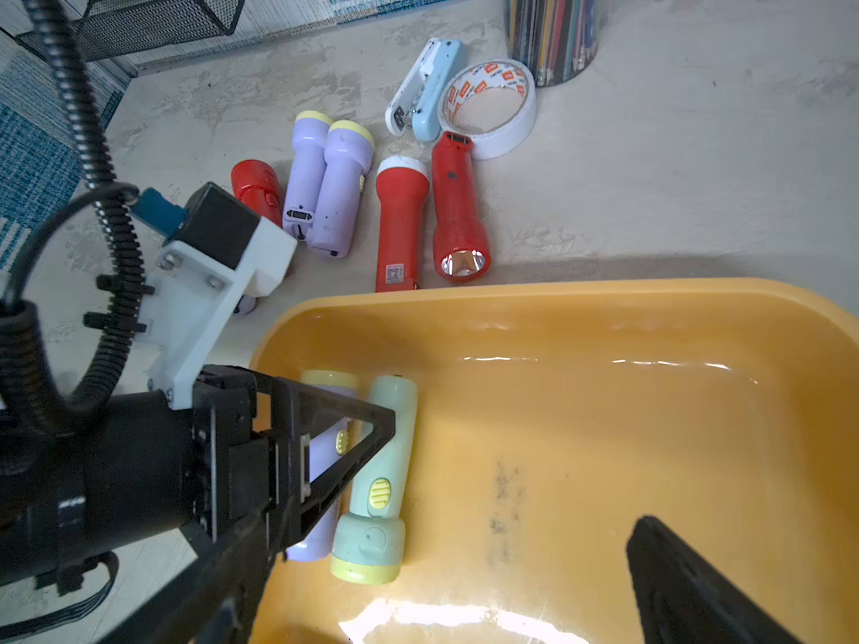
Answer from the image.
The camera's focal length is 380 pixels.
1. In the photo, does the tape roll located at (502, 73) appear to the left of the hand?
no
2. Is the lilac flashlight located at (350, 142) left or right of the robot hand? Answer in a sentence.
With respect to the fingers, the lilac flashlight located at (350, 142) is located on the left.
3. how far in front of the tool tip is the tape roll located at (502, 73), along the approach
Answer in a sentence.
Looking down the gripper's axis, the fingertips are behind the tape roll located at (502, 73) by 36.5cm.
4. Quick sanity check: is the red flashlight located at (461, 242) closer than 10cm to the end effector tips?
no
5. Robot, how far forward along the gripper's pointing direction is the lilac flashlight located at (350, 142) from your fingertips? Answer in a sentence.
Measured along the approach axis, the fingertips are short of the lilac flashlight located at (350, 142) by 33.3cm.
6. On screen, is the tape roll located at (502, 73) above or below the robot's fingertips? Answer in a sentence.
The tape roll located at (502, 73) appears above the robot's fingertips in the picture.
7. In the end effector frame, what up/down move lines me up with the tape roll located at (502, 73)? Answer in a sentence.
For the arm to point straight at the tape roll located at (502, 73), its up/down shift in the gripper's own frame is 13.4cm up.
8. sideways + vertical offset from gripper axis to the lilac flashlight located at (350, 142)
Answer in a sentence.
Aligning the claw with the lilac flashlight located at (350, 142) in the gripper's frame takes 9.8cm left and 7.8cm up.
